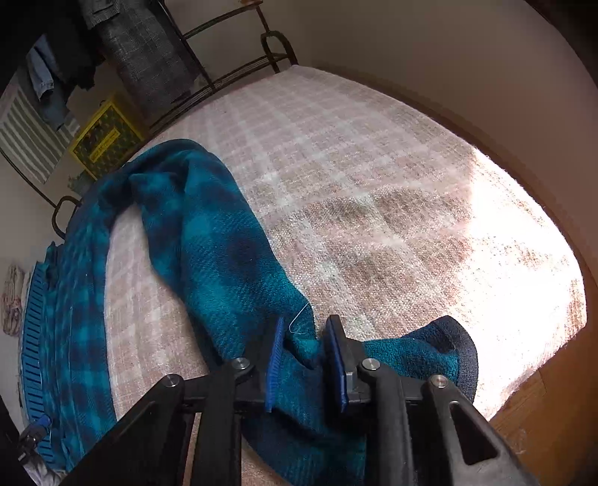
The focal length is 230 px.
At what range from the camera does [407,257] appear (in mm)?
139

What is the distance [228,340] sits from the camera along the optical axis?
0.117 metres

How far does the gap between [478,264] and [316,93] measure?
0.317 meters

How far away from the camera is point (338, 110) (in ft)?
0.787

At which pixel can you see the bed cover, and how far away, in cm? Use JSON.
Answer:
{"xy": [373, 179], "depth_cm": 17.5}

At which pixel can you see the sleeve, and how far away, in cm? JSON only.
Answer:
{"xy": [224, 243], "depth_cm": 14.9}

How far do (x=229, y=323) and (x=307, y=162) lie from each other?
0.159 meters

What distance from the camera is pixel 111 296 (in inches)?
7.95

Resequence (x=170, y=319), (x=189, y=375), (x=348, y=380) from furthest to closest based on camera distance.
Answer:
(x=170, y=319) > (x=189, y=375) > (x=348, y=380)

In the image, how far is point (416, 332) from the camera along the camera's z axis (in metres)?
0.115

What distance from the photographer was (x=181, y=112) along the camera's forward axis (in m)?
0.726

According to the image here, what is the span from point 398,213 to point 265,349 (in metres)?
0.131

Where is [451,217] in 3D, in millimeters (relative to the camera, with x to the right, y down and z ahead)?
(110, -31, 142)

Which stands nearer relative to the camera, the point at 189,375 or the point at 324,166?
the point at 189,375

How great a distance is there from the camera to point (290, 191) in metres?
0.191

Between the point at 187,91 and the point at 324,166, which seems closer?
the point at 324,166

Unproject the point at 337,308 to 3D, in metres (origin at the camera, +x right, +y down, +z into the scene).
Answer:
(0.022, 0.030, 0.137)

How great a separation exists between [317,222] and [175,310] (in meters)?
0.135

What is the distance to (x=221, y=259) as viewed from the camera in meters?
0.143
